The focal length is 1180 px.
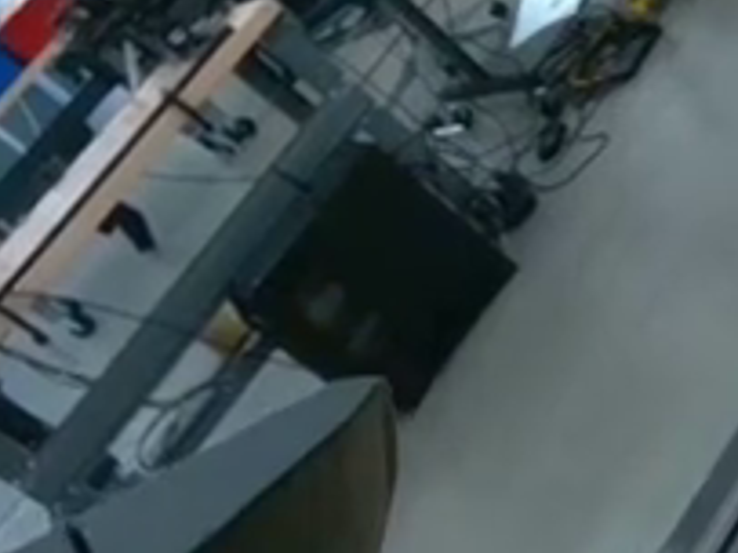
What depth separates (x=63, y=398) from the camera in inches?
143.13

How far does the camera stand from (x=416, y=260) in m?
2.91

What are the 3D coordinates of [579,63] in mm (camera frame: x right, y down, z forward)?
(606, -615, 3355)

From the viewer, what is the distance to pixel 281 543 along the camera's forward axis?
0.09 m

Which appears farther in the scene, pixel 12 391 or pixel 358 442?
pixel 12 391

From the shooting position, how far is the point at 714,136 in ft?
8.80

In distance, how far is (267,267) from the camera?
111.95 inches

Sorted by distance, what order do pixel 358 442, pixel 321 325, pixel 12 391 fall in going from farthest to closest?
pixel 12 391 > pixel 321 325 > pixel 358 442

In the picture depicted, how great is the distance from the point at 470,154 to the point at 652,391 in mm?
1340

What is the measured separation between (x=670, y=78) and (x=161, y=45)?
1439 millimetres

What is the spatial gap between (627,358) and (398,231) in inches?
28.05

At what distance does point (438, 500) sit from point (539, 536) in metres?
0.42

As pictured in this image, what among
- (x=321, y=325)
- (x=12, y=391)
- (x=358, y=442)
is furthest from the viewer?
(x=12, y=391)

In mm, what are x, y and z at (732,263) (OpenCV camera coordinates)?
(732, -23, 2309)

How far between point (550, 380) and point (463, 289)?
445 mm

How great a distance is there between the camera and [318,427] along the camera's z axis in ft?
0.32

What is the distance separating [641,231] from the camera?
2.68 metres

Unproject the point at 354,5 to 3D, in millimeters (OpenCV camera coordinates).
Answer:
(-32, -801, 3556)

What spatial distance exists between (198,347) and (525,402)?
1215 mm

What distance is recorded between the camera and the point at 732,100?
2.73 m

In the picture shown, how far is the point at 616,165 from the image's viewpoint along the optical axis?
2976mm
